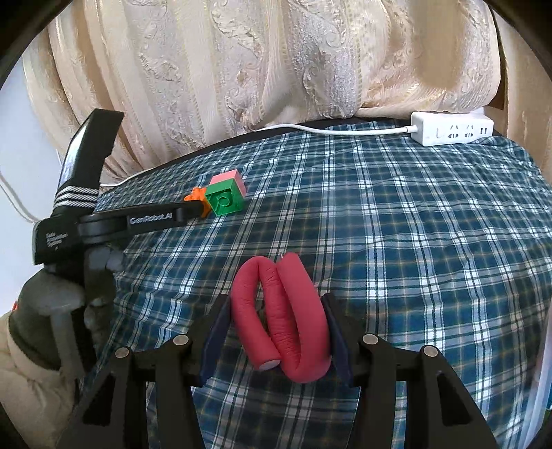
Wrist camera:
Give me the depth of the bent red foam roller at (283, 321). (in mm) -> About 105 millimeters
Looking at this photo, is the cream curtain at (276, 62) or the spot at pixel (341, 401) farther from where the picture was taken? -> The cream curtain at (276, 62)
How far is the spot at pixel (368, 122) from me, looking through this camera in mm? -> About 292 millimeters
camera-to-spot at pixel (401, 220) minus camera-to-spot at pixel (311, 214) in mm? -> About -35 millimeters
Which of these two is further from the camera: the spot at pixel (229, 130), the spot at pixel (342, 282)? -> The spot at pixel (229, 130)
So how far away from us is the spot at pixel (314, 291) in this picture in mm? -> About 106 millimeters
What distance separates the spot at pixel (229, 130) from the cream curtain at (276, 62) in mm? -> About 184 millimeters
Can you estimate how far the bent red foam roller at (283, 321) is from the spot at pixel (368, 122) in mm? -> About 341 millimeters
